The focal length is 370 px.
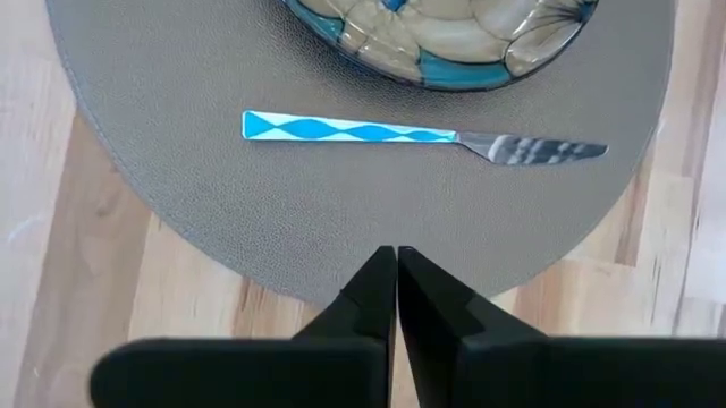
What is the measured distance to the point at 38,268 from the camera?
0.591 ft

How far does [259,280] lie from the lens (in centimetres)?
20.1

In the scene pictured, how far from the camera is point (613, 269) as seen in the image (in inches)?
9.68

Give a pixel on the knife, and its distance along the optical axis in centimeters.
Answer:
[420, 135], 21.6 centimeters

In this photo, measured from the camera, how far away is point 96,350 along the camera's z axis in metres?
0.186

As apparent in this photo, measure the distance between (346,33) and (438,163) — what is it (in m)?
0.089

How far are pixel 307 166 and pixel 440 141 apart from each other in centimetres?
8.0

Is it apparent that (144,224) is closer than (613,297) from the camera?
Yes

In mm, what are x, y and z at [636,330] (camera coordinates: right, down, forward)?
(189, 87, 250)

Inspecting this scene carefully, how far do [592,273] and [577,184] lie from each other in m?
0.061

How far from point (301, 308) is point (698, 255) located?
280 millimetres

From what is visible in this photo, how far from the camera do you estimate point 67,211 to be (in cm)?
18.2

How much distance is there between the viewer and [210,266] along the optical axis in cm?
19.6

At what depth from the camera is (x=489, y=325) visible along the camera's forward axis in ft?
0.203

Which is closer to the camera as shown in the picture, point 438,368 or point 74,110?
point 438,368

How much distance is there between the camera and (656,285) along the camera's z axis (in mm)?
253

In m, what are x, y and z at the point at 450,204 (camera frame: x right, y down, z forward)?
(0.054, 0.000, 0.223)

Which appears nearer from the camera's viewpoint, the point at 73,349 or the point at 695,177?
the point at 73,349
